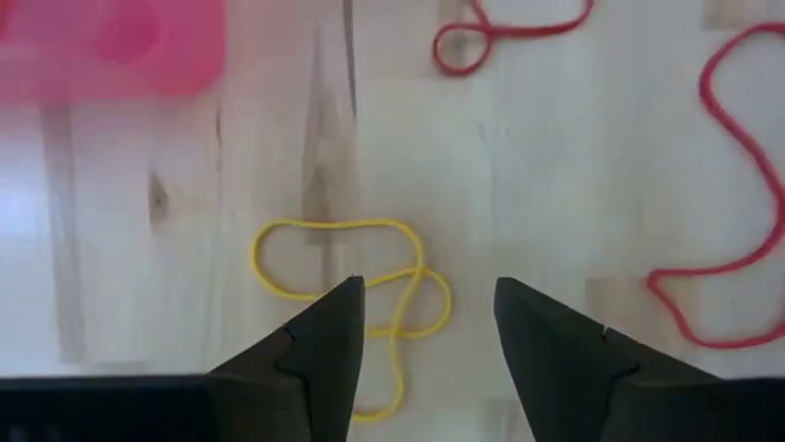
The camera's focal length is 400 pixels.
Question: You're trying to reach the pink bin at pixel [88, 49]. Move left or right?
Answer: left

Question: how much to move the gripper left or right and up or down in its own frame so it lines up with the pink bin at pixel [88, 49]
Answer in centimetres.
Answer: 14.1 cm left, 6.9 cm up

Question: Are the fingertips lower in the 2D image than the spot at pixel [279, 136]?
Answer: yes

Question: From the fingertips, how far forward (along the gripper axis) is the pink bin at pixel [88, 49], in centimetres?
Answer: about 8.6 cm

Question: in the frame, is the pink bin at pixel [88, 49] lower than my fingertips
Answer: no

